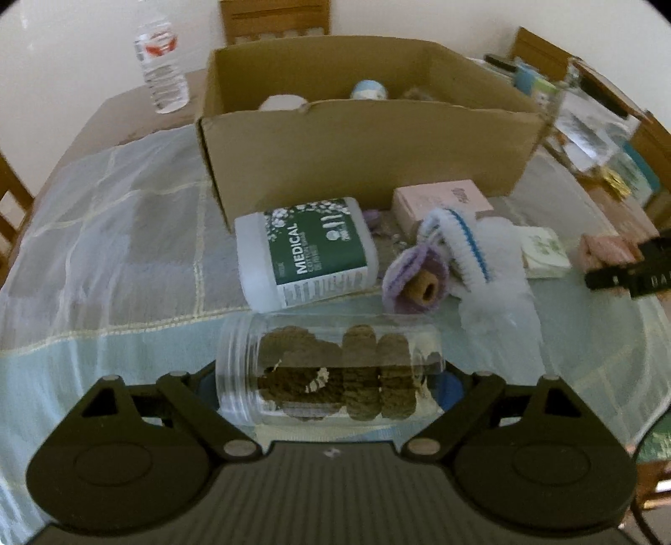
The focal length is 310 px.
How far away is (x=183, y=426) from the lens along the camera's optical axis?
0.070 metres

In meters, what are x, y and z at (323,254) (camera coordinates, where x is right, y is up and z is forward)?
(-0.007, 0.018, 0.177)

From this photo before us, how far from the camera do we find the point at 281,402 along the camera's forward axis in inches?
4.35

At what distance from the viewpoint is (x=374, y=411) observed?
113 millimetres

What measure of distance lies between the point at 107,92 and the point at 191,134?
0.906m

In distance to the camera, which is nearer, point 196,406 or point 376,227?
point 196,406

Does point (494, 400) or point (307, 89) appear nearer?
point (494, 400)

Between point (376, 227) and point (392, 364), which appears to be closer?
point (392, 364)

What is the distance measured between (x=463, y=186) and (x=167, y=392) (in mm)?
255

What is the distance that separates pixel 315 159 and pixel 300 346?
12.9 centimetres

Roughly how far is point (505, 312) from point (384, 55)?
1.114 feet

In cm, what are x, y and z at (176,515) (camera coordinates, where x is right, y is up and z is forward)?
(-2.6, -3.8, 3.7)

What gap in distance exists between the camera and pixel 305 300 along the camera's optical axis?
0.616 feet

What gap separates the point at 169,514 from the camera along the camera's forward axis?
1.45 inches

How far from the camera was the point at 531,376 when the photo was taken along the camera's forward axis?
0.174 metres

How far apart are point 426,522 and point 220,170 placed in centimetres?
20.2

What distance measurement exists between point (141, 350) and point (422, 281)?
186mm

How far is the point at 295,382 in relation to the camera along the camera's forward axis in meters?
0.112

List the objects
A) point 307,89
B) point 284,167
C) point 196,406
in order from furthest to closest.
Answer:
point 307,89 > point 284,167 > point 196,406

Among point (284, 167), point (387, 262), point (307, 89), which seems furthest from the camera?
point (307, 89)

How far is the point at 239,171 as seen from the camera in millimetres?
186

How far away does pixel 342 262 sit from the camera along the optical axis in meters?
0.177

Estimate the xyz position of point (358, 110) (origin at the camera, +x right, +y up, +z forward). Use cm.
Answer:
(1.4, 10.5, 16.7)
